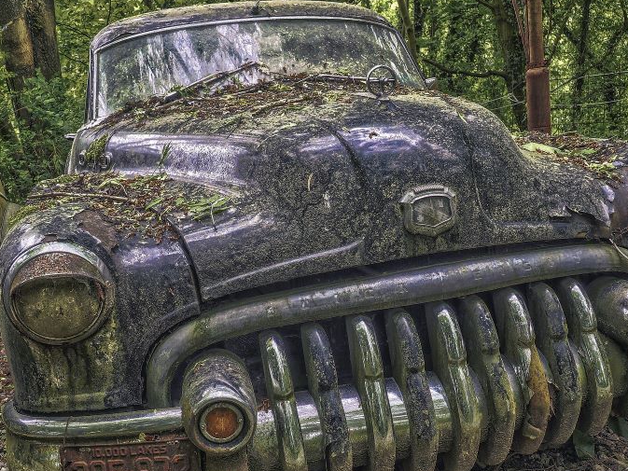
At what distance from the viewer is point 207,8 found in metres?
4.02

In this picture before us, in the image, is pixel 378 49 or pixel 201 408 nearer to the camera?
pixel 201 408

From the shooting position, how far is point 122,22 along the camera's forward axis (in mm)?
4198

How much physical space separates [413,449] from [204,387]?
0.74 metres

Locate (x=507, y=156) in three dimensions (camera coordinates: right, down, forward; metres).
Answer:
(0.69, -0.28, 2.61)

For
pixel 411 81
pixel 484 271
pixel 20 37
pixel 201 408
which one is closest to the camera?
pixel 201 408

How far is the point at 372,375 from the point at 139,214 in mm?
931

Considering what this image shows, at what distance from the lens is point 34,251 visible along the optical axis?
84.0 inches

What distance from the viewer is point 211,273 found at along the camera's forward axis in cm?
224

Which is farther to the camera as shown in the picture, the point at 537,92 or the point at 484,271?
the point at 537,92

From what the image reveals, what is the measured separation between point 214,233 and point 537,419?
126cm

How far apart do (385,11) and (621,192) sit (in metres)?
16.1

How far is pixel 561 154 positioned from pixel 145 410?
2.02 meters

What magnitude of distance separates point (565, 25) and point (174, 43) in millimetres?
12930

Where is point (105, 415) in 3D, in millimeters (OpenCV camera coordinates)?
(-622, 539, 2171)

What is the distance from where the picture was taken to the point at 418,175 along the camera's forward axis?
243 centimetres

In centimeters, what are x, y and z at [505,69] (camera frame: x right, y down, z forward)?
(363, -315, 1381)

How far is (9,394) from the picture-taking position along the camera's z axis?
13.4ft

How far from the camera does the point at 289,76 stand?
3.68m

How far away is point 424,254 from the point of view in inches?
94.5

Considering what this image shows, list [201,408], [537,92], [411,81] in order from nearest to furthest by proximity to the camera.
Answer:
[201,408] → [411,81] → [537,92]

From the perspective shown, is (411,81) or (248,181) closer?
(248,181)

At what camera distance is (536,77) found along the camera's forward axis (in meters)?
6.67
